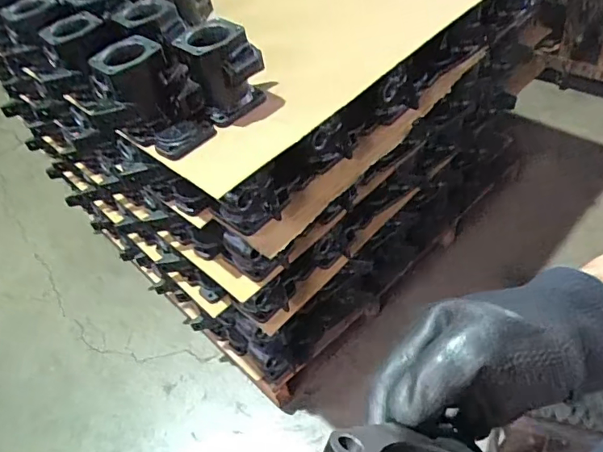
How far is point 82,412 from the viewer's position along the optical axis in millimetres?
1392

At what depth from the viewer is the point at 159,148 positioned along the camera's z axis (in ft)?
2.689

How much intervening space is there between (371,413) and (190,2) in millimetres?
967

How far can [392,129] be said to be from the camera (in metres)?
1.034

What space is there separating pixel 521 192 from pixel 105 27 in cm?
130.6

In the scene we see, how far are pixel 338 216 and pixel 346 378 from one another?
1.843 ft

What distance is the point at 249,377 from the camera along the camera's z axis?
1.325 m

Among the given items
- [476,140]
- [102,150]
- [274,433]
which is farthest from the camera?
[476,140]

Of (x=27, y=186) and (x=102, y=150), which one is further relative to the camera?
(x=27, y=186)

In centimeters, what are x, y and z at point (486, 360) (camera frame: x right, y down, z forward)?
(8.8, 6.4, 24.1)

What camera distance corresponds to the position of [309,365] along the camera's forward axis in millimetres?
1323

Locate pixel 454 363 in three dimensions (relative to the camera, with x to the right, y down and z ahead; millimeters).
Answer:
(73, 66, 243)

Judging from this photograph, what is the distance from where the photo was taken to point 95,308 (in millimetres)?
1600

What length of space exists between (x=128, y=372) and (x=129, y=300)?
236 mm

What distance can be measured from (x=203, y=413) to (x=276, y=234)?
2.307 ft

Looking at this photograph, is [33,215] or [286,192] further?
[33,215]

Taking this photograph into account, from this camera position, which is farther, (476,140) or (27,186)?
(27,186)

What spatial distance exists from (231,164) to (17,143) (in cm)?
191.9

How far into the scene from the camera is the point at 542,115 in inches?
73.28

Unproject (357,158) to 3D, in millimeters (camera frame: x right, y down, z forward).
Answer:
(106, -128, 960)

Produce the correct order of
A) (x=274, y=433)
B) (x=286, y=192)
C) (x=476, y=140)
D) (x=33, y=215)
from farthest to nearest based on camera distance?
(x=33, y=215), (x=476, y=140), (x=274, y=433), (x=286, y=192)

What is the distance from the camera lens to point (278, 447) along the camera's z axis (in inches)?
48.69

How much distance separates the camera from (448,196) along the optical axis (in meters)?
1.428
